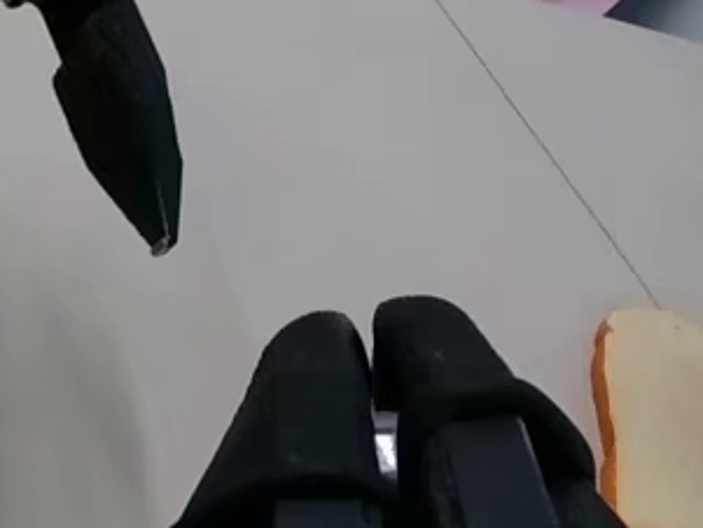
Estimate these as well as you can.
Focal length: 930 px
pixel <281, 370> depth (from camera): 7.9 cm.
larger camera distance pixel <699, 459> or pixel <82, 61>: Pixel <699, 459>.
pixel <295, 517> or pixel <52, 442> farther away: Pixel <52, 442>.
pixel <692, 323> distance from viewpoint: 38.6 cm.
pixel <52, 442> ↔ pixel <82, 61> distance: 10.9 cm.
